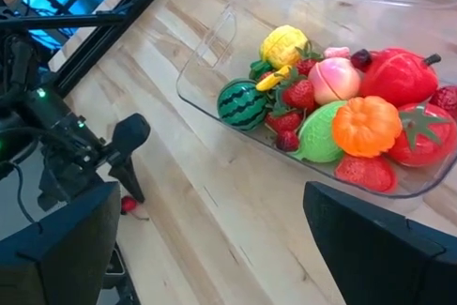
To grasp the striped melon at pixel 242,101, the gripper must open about 0.056 m.
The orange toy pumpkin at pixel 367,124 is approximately 0.050 m in width.
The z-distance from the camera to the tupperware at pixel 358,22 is 0.371 m.
